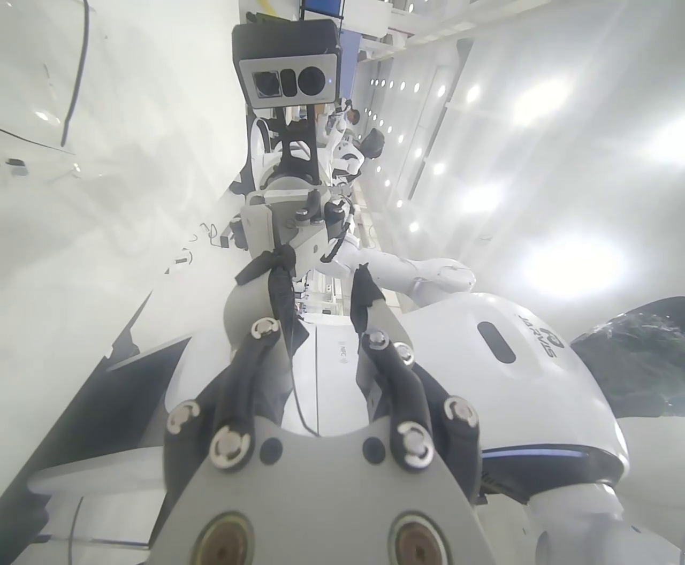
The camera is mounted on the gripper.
Which one is more in the foreground, the spot at pixel (293, 430) or the spot at pixel (522, 105)?
Answer:
spot at pixel (293, 430)
From the camera's point of view, which is nearer: the spot at pixel (555, 308) or the spot at pixel (58, 466)?
Answer:
spot at pixel (58, 466)
How far is the spot at pixel (607, 193) away from the spot at pixel (293, 430) (cm)?
Answer:
457
Which one is more distant from the lens: the spot at pixel (607, 193) or the spot at pixel (192, 136)?
Answer:
spot at pixel (607, 193)
Depth estimate for the spot at pixel (488, 144), please. Answer in cm.
Answer:
428
